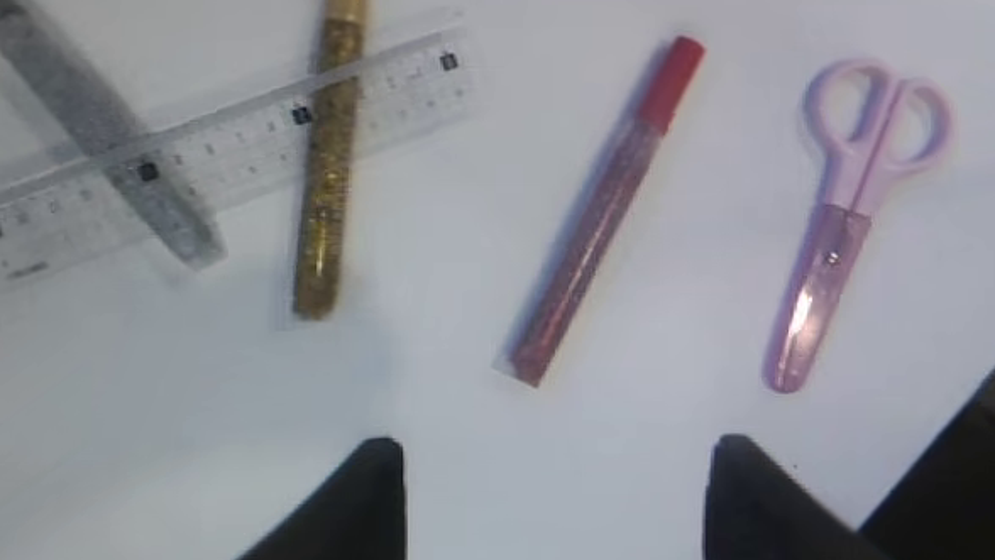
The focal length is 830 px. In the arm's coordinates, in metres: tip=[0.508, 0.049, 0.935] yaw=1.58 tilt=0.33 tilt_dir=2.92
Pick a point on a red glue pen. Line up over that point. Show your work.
Red glue pen: pixel (599, 212)
Spot straight below the gripper: (514, 343)
Error right in the picture ≈ 0.028 m
Error up in the picture ≈ 0.046 m
Picture right, in the arm's axes = (cos(yaw), sin(yaw)) = (cos(1.58), sin(1.58)) = (-0.009, 1.000)
Picture up, in the arm's axes = (-sin(yaw), cos(yaw)) = (-1.000, -0.009)
Move = error right × picture right + error up × picture up = 0.028 × (-0.009, 1.000) + 0.046 × (-1.000, -0.009) = (-0.046, 0.028) m
Goal = tip + move = (0.508, 0.049) + (-0.046, 0.028) = (0.462, 0.077) m
Length of the move = √((-0.046)² + 0.028²) = 0.054 m
Lined up before the move (within 0.02 m)? 0.054 ≥ 0.02, so no
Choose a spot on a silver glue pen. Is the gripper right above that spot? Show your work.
Silver glue pen: pixel (100, 126)
Spot straight below the gripper: (514, 343)
Error right in the picture ≈ -0.132 m
Error up in the picture ≈ 0.071 m
Picture right, in the arm's axes = (cos(yaw), sin(yaw)) = (cos(1.58), sin(1.58)) = (-0.009, 1.000)
Picture up, in the arm's axes = (-sin(yaw), cos(yaw)) = (-1.000, -0.009)
Move = error right × picture right + error up × picture up = -0.132 × (-0.009, 1.000) + 0.071 × (-1.000, -0.009) = (-0.070, -0.133) m
Goal = tip + move = (0.508, 0.049) + (-0.070, -0.133) = (0.438, -0.084) m
Length of the move = √((-0.070)² + (-0.133)²) = 0.150 m
Lined up (within 0.02 m)? 0.150 ≥ 0.02, so no
